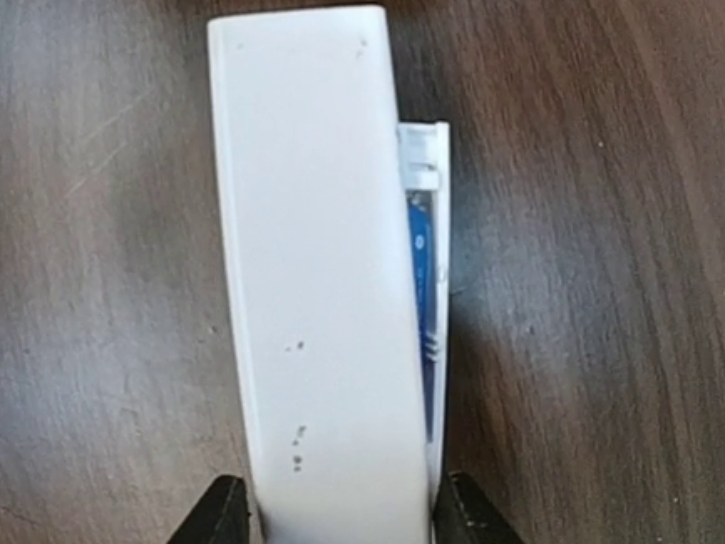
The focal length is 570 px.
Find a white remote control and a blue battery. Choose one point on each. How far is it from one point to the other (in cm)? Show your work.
White remote control: at (317, 303), depth ~ 8.3 cm
Blue battery: at (422, 280), depth ~ 9.1 cm
Gap across the image ~ 1.7 cm
Depth gap = 9.1 - 8.3 = 0.8 cm
Distance = sqrt(gap across the image**2 + depth gap**2) = sqrt(1.7**2 + 0.8**2) = 1.9 cm
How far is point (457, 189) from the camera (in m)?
0.116
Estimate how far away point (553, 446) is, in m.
0.112
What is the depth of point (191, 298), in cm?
11.7
